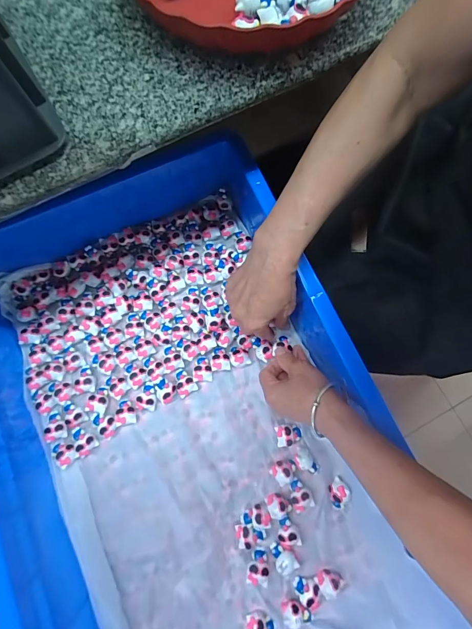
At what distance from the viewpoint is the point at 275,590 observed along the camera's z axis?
439 mm

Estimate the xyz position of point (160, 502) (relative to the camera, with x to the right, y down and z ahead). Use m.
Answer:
(-0.094, 0.227, 0.444)

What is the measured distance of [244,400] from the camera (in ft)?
1.531

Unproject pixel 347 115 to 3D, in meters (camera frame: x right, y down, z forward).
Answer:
(0.098, -0.176, 0.279)

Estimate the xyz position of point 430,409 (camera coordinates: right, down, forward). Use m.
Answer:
(0.526, 0.249, 0.957)

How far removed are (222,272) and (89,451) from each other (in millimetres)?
286

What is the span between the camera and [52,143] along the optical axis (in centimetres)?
25.6

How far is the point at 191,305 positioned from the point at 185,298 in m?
0.013

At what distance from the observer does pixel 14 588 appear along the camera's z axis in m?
0.333

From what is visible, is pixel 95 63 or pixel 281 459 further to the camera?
pixel 281 459

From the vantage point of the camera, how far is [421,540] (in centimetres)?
26.1

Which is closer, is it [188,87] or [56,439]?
[188,87]

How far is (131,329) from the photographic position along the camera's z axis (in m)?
0.459

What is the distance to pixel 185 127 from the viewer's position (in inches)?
10.83

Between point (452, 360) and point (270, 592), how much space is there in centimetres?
34.7

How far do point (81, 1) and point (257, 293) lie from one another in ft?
1.086

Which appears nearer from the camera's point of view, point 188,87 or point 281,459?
point 188,87

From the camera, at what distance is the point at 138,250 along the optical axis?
479 mm

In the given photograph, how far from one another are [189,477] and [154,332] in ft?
0.614

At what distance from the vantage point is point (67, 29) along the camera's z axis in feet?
0.934

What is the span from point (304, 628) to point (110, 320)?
424 mm
